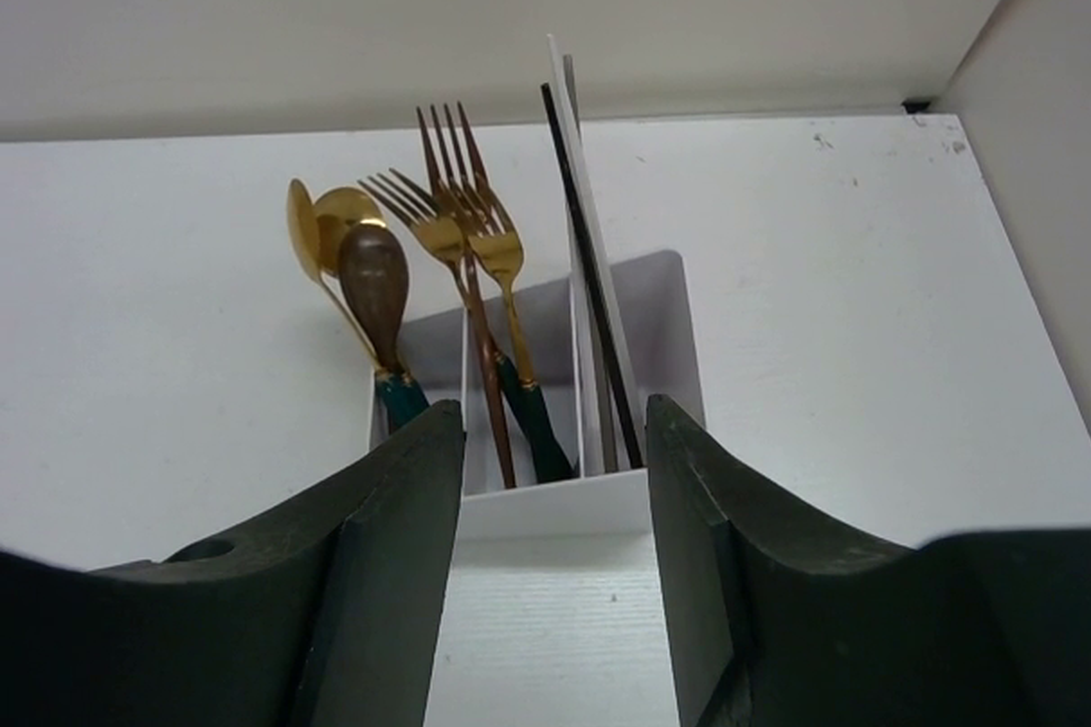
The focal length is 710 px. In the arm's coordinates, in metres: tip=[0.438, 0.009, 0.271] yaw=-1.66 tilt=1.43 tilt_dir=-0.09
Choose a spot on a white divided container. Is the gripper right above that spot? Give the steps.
White divided container: pixel (540, 504)
Going straight down, the gripper lands at: (566, 613)
Gap right in the image: about -0.010 m
Gap up in the image: about 0.031 m
Image right, in the arm's axes = (cos(yaw), sin(yaw)) = (cos(-1.66), sin(-1.66)) = (-0.089, -0.996)
Image up, in the arm's axes = (-sin(yaw), cos(yaw)) = (0.996, -0.089)
Move = gap right * image right + gap up * image up = -0.010 * (-0.089, -0.996) + 0.031 * (0.996, -0.089) = (0.032, 0.007) m
Target = tip + move = (0.438, 0.009) + (0.032, 0.007) = (0.470, 0.016) m
Distance to move = sqrt(0.032^2 + 0.007^2) = 0.033 m
Lined up (within 0.02 m)? 0.033 >= 0.02, so no
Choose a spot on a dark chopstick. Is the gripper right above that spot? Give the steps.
Dark chopstick: pixel (593, 279)
Going straight down, the gripper lands at: (566, 613)
Gap right in the image: about 0.012 m
Gap up in the image: about 0.115 m
Image right, in the arm's axes = (cos(yaw), sin(yaw)) = (cos(-1.66), sin(-1.66)) = (-0.089, -0.996)
Image up, in the arm's axes = (-sin(yaw), cos(yaw)) = (0.996, -0.089)
Move = gap right * image right + gap up * image up = 0.012 * (-0.089, -0.996) + 0.115 * (0.996, -0.089) = (0.113, -0.022) m
Target = tip + move = (0.438, 0.009) + (0.113, -0.022) = (0.551, -0.013) m
Distance to move = sqrt(0.113^2 + (-0.022)^2) = 0.115 m
Lined up (within 0.02 m)? 0.115 >= 0.02, so no
